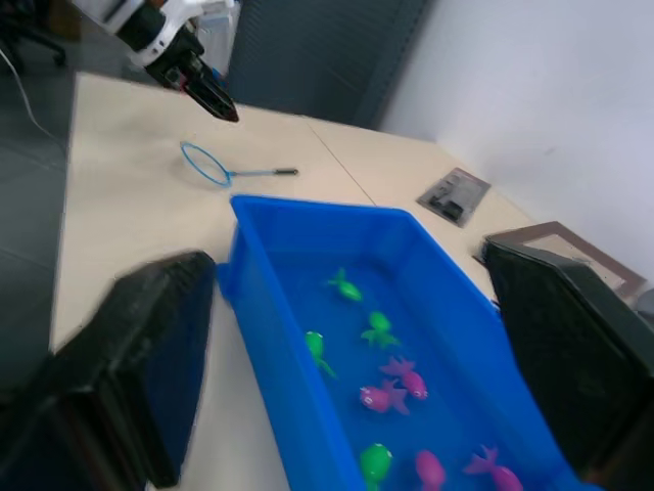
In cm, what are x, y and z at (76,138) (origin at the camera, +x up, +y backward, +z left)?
(11.8, -45.0, 28.5)

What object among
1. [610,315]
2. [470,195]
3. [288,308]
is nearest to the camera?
[610,315]

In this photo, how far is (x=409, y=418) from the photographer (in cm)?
29.2

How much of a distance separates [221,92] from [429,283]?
0.321m

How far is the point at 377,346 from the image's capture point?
0.340 m

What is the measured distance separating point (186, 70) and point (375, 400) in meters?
0.384

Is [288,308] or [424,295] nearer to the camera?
[288,308]

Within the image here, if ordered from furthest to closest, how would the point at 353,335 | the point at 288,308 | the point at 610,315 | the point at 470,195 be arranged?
the point at 470,195, the point at 353,335, the point at 288,308, the point at 610,315

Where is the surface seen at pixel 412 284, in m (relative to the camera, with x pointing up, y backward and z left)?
(-0.042, -0.399, -0.085)

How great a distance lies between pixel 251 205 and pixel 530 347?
0.916 ft

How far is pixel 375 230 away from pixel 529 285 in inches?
13.21

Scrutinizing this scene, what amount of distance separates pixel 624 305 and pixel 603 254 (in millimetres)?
668

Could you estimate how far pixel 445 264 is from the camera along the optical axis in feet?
1.213

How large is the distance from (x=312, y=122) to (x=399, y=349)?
1.809 feet

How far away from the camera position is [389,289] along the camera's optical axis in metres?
0.407

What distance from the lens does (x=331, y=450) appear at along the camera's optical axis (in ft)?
0.630

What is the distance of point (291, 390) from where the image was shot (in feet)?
0.772

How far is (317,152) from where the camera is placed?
2.181 feet

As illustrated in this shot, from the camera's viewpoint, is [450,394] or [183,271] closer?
[183,271]

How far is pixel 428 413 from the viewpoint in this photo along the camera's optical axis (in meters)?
0.301

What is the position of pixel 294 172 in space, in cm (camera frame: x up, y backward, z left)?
(9.8, -56.2, 4.5)

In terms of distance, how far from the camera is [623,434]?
0.197 feet

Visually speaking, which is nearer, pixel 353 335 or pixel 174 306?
pixel 174 306
